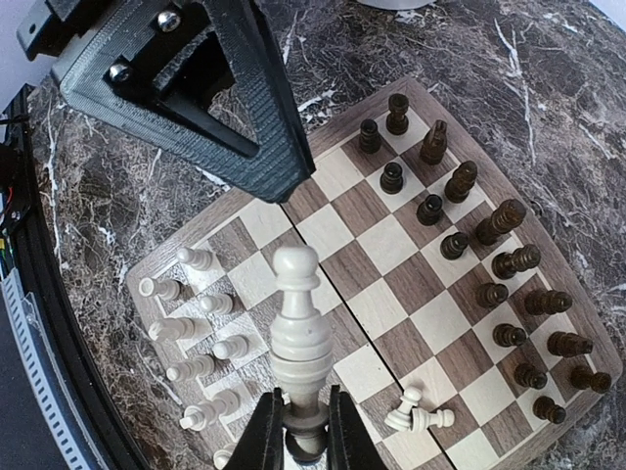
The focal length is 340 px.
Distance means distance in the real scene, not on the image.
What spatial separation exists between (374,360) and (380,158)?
13.6 cm

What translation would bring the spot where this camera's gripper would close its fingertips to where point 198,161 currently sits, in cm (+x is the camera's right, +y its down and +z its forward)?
(-3.2, -7.4, 0.2)

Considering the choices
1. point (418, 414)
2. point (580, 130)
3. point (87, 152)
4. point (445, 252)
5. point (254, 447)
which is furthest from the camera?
point (87, 152)

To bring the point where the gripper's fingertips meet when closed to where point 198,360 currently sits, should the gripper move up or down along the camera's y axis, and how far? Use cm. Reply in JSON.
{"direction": "down", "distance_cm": 3.3}

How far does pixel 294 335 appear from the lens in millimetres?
78

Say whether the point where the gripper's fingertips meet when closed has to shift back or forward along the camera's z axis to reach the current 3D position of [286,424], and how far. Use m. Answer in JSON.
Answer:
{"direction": "back", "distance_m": 0.020}

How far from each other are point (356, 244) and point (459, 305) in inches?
3.08

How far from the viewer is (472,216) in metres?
0.204

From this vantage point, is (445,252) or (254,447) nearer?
(254,447)

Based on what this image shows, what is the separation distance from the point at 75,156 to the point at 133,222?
5.89 inches

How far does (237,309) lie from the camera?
22.4cm

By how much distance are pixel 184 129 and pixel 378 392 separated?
184 millimetres

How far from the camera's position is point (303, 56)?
0.292m

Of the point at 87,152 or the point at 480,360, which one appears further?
the point at 87,152

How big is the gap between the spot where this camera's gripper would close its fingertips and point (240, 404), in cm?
14.0

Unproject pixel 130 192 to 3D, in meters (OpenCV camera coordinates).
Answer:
(-0.171, -0.043, 0.300)

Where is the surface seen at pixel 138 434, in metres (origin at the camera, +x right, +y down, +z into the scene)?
(-0.151, 0.181, 0.244)

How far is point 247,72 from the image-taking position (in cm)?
8.5

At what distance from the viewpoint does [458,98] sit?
0.820ft

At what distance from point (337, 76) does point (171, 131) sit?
22.9 cm

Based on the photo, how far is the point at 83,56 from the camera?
0.077 m

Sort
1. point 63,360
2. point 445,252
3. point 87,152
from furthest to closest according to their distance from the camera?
1. point 87,152
2. point 63,360
3. point 445,252

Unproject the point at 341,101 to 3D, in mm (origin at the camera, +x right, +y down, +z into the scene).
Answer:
(33, -115, 271)

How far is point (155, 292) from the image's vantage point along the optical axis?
0.211m

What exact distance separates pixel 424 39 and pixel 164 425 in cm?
42.3

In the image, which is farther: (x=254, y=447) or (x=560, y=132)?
(x=560, y=132)

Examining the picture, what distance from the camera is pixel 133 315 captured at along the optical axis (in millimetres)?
270
